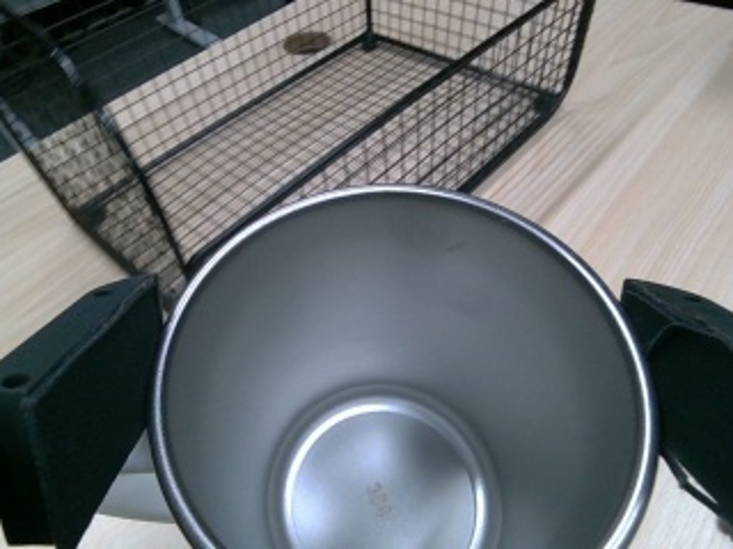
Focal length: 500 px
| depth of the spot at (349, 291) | 10.5 centimetres |
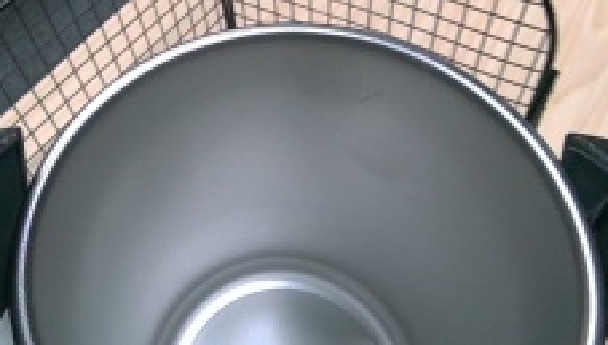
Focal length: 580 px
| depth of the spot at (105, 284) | 9.5 centimetres |
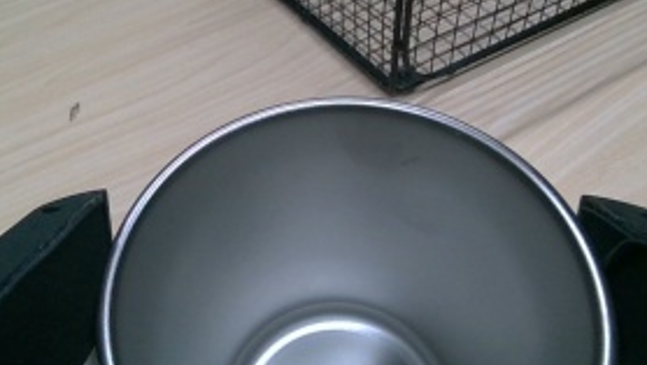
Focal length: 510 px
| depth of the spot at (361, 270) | 10.9 centimetres |
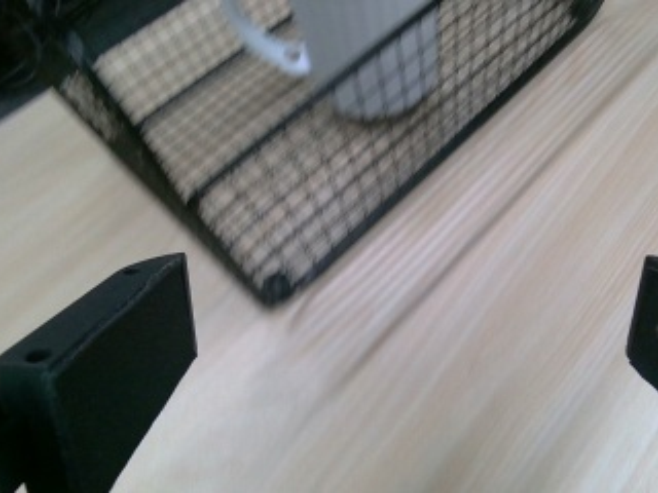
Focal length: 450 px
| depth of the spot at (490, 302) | 21.7 centimetres |
